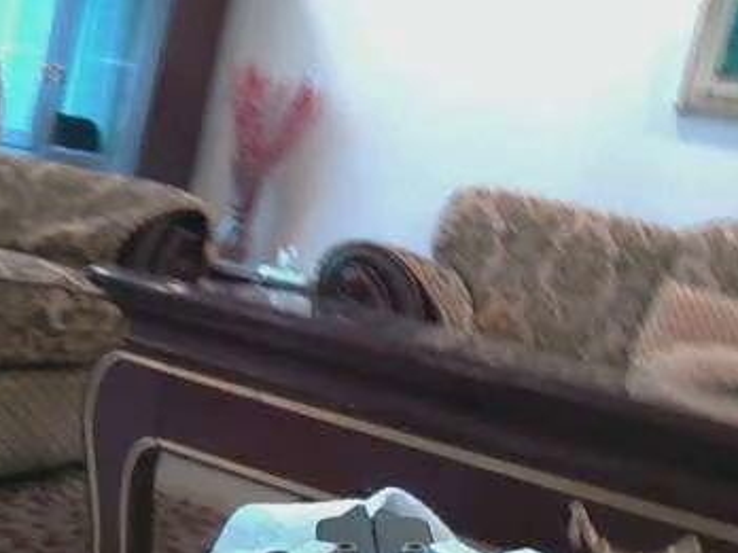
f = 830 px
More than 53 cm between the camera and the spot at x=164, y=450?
Yes.
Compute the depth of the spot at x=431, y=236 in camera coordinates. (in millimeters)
3148
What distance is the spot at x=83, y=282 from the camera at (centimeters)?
155.6
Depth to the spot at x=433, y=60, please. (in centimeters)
321.6
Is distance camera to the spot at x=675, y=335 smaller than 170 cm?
No.
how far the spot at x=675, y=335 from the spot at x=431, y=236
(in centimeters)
101.4
